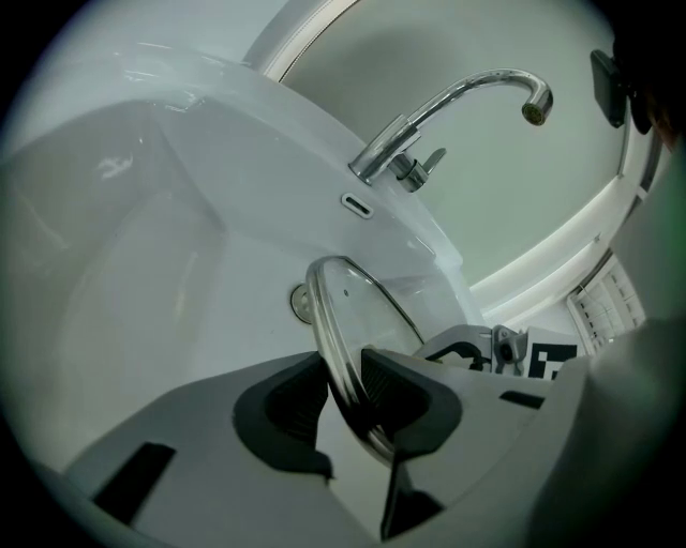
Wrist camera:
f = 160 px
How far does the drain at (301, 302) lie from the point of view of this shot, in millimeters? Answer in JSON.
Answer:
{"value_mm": 221}
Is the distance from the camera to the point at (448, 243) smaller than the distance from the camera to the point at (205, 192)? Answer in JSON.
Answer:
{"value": false}
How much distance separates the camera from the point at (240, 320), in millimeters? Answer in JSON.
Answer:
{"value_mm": 155}
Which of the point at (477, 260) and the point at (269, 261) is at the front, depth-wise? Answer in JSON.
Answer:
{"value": "point at (269, 261)"}
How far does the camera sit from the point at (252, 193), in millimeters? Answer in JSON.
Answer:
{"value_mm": 170}
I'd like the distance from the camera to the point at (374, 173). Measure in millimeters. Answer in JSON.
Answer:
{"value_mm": 224}
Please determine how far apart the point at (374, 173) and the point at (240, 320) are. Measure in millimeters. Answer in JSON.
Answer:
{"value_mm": 270}
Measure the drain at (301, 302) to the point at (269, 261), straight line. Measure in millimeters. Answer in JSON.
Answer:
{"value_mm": 73}
